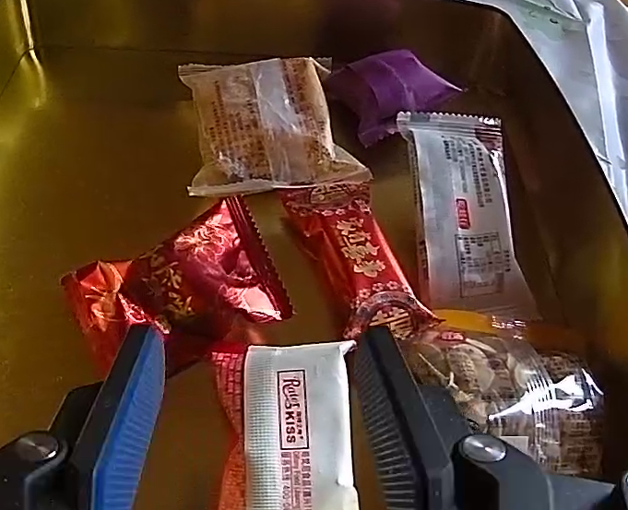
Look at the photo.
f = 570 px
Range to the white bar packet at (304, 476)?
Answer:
15.7 centimeters
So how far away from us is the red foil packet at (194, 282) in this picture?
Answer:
18.2 centimeters
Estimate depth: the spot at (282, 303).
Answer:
18.9 centimeters
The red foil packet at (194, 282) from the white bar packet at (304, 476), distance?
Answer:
7.1 centimeters
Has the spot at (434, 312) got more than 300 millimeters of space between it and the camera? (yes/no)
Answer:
No
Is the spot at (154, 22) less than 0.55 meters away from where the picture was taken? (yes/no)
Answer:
Yes
